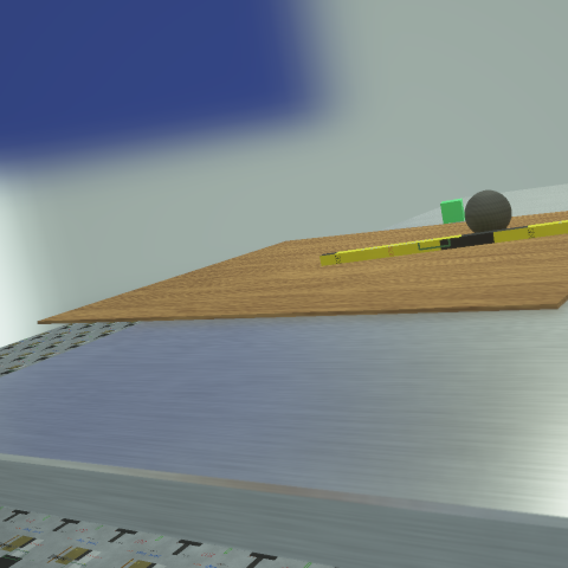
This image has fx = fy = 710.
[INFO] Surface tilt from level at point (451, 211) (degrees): 90
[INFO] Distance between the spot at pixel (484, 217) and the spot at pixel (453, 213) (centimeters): 18.0
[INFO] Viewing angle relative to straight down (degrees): 81
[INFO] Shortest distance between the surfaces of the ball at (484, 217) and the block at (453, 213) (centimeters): 13.6
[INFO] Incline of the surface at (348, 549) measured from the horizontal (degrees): 90
